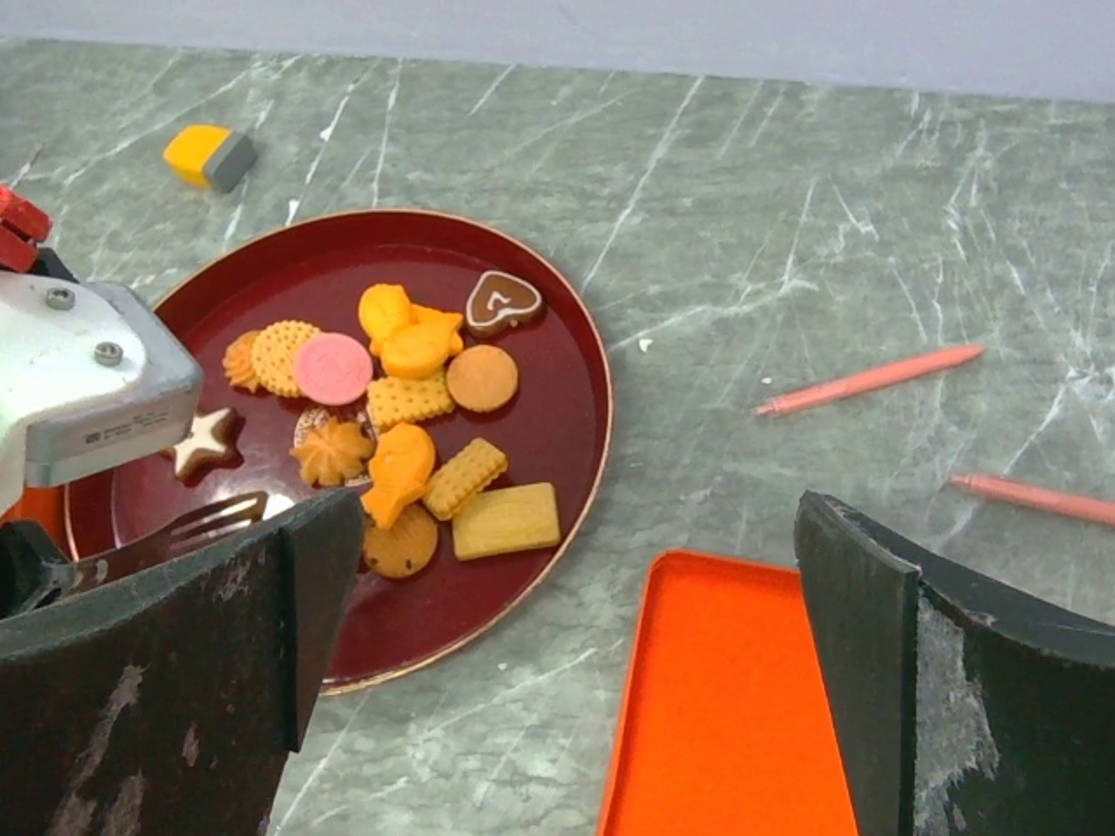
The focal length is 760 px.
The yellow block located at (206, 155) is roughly 5.6 centimeters across.
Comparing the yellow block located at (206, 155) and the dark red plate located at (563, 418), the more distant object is the yellow block.
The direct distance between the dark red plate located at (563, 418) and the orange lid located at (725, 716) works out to 18.0 centimeters.
